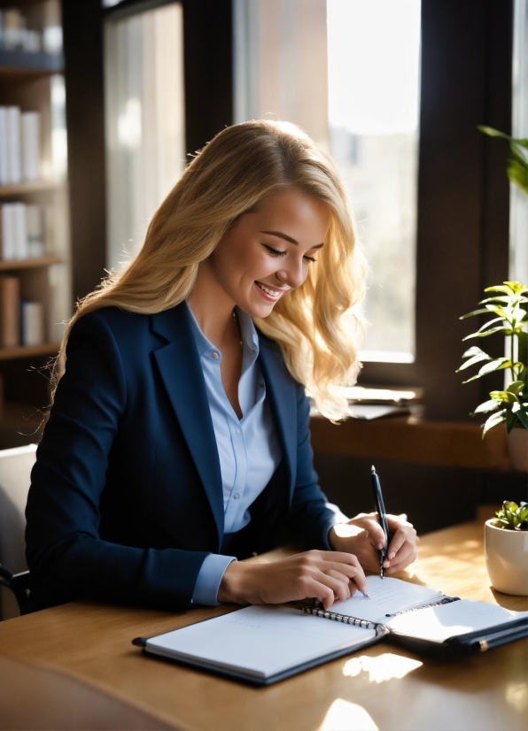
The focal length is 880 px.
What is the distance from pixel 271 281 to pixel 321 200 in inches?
7.8

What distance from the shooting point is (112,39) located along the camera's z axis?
3668mm

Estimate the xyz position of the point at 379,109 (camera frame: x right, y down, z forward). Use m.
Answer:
(0.36, -0.81, 2.76)

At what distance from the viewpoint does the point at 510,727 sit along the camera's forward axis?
102cm

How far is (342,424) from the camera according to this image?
2504 mm

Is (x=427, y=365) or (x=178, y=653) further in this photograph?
(x=427, y=365)

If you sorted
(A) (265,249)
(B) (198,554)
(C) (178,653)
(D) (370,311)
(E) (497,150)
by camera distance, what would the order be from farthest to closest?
(D) (370,311)
(E) (497,150)
(A) (265,249)
(B) (198,554)
(C) (178,653)

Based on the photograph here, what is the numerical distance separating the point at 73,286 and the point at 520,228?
2.11 meters

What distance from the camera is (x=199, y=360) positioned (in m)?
1.78

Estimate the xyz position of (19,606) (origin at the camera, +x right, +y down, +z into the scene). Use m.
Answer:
(-0.53, 0.52, 1.91)

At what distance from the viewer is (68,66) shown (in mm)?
3746

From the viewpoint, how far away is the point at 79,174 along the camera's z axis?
3.77 meters

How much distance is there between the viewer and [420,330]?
102 inches

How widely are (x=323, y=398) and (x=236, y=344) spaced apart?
268 millimetres

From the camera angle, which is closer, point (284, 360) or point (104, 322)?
point (104, 322)

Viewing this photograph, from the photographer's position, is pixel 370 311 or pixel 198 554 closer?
pixel 198 554

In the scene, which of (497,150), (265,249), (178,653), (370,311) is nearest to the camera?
(178,653)

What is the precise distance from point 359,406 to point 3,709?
160 cm

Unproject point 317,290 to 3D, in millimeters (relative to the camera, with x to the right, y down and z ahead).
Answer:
(128, -178, 2086)

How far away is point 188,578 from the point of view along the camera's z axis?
1401 mm

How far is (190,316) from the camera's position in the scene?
183cm

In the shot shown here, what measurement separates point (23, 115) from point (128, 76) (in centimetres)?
51

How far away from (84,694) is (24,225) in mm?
3007
